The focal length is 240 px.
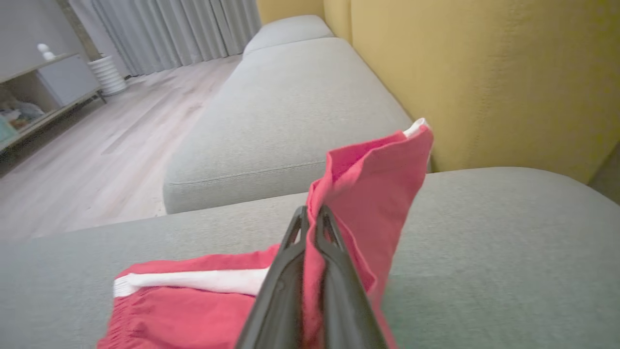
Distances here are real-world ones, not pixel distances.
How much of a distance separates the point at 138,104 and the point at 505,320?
2.715 meters

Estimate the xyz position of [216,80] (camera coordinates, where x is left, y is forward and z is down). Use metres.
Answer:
(0.897, 2.256, -1.083)

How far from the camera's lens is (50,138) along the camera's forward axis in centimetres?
187.4

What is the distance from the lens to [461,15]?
1.137 feet

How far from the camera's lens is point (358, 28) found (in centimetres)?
102.6

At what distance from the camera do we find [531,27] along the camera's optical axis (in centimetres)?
27.7

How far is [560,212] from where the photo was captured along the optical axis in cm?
24.7

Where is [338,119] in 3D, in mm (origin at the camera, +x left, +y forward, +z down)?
(-58, 499, -155)

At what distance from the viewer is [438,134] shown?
1.500 ft

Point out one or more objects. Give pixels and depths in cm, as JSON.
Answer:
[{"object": "shorts", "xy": [368, 194], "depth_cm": 12.8}]

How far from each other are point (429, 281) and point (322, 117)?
1.308 feet

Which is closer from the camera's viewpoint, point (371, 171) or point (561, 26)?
point (371, 171)

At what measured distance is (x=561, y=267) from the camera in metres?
0.198

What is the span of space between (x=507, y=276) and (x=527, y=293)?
0.060 ft

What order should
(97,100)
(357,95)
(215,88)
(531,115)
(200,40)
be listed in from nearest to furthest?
(531,115), (357,95), (215,88), (97,100), (200,40)

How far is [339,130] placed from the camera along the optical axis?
47.5 cm

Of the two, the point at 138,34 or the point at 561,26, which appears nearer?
the point at 561,26

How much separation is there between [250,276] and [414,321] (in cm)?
13.1
